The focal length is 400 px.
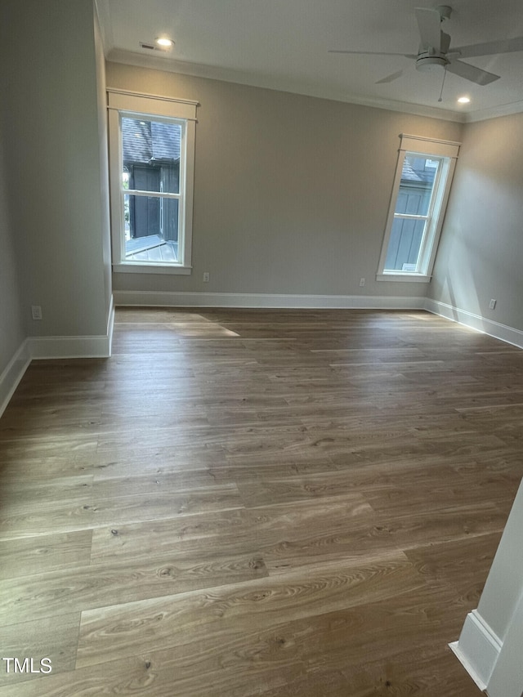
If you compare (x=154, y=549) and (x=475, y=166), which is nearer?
(x=154, y=549)

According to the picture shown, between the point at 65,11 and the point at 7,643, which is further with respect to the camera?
the point at 65,11

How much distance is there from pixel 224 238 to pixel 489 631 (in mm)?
4569

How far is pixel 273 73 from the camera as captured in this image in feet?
14.2

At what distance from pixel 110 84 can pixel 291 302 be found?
10.5ft

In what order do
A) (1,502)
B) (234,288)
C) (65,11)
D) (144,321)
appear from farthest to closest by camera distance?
(234,288) > (144,321) > (65,11) > (1,502)

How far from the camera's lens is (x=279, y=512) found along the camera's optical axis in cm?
186

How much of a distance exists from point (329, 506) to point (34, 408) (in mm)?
1906

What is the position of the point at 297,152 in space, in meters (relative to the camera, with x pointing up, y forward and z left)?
(2.41, 4.95, -0.45)

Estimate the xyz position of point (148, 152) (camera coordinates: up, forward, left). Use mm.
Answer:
(2252, 4621, 1299)

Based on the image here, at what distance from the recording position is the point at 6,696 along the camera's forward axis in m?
1.10

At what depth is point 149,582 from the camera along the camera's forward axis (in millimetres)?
1466

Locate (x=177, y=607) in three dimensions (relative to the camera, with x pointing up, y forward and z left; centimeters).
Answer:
(-89, 138, 29)

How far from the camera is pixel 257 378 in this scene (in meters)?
3.26

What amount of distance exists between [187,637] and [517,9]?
3.94 m

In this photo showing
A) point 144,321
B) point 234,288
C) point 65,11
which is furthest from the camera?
point 234,288

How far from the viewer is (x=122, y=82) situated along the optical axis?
13.7ft

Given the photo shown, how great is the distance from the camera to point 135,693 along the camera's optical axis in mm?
1131

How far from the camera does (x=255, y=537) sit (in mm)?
1712

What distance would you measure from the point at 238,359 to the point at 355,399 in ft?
3.67

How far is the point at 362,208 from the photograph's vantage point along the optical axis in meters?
5.45

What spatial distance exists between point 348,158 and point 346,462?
14.0 feet

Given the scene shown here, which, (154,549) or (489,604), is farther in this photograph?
(154,549)
